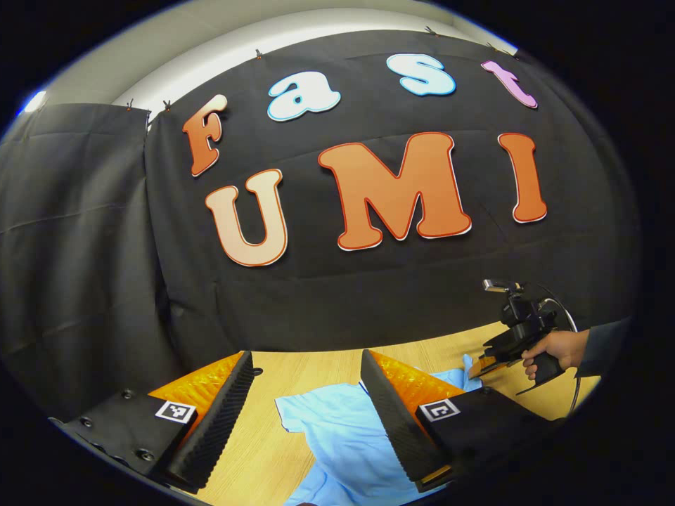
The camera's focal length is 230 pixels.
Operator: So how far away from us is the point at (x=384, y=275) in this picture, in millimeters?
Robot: 646 mm.
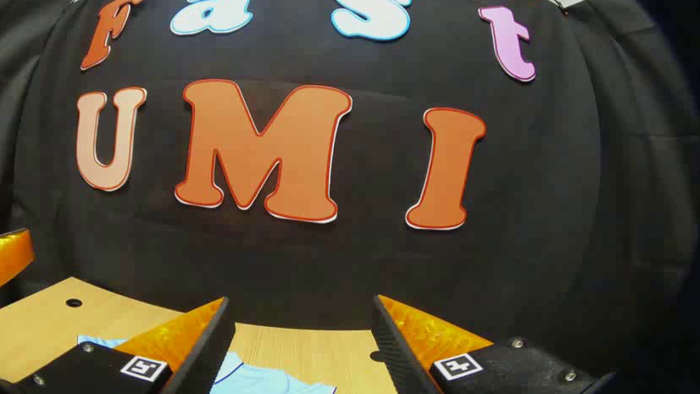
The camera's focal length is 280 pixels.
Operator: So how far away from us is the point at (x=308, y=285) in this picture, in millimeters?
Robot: 585 mm.
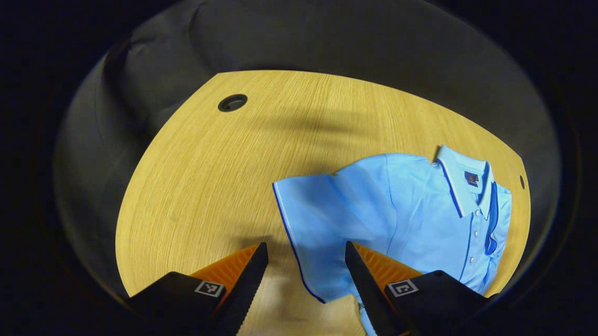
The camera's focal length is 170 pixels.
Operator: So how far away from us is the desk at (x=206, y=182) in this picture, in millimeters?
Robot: 182 mm.
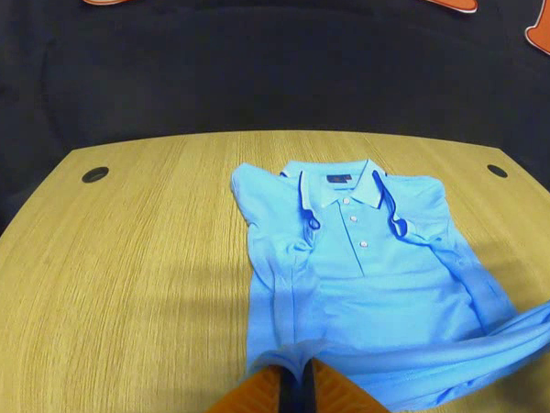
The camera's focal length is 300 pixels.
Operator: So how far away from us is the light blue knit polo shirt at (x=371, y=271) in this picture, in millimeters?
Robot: 310 mm.
